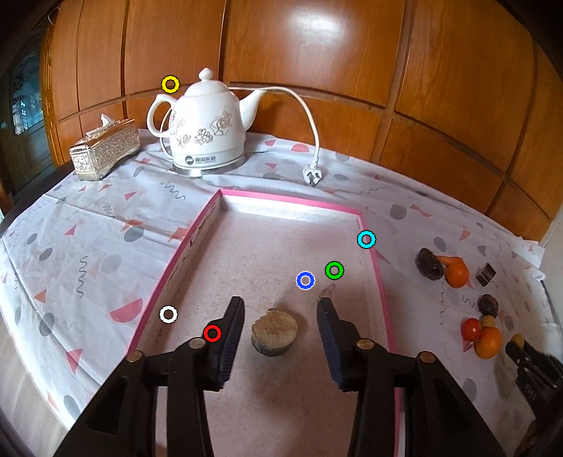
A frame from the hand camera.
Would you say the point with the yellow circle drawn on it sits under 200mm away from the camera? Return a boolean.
False

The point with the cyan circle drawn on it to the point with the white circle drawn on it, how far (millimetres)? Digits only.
213

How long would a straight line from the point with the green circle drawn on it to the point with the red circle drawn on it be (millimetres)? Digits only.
163

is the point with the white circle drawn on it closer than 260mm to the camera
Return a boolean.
True

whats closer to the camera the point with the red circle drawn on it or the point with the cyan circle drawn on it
point with the red circle drawn on it

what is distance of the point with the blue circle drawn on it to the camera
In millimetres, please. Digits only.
210

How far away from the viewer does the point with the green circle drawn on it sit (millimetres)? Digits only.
222

